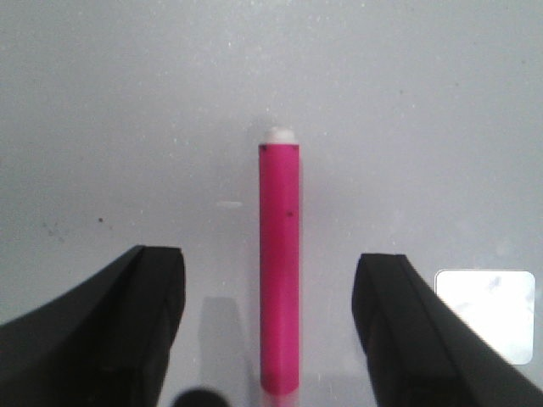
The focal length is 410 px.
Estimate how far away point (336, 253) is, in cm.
17.2
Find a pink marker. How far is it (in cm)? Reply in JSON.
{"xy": [280, 150], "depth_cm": 15.9}
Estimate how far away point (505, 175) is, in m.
0.17
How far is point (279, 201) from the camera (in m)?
0.16
